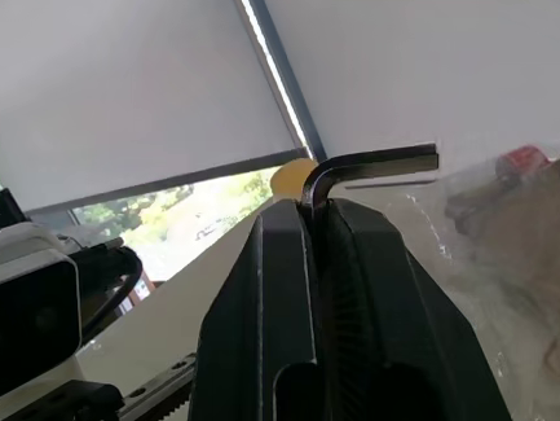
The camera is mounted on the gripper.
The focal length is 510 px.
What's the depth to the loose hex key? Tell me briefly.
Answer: Looks like 0.100 m.
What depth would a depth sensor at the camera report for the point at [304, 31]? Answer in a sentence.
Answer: The camera is 0.857 m from the point at [304, 31].
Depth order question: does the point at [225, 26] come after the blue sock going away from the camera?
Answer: The camera can't see the blue sock from here.
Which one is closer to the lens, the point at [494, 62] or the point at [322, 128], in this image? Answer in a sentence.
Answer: I'd say the point at [494, 62].
